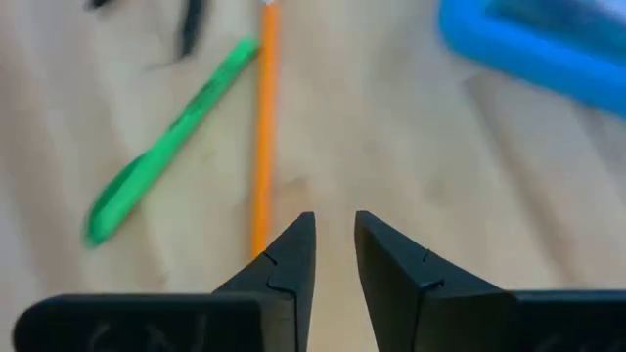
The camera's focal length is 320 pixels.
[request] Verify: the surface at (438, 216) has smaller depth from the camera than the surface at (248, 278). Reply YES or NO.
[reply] NO
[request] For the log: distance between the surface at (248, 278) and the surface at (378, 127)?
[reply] Around 4.6 inches
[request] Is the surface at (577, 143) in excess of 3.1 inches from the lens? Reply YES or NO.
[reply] YES
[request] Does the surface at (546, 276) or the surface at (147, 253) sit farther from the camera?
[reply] The surface at (147, 253)
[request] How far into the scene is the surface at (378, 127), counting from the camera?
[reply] Around 6.3 inches
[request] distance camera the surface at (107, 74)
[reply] Around 7.1 inches
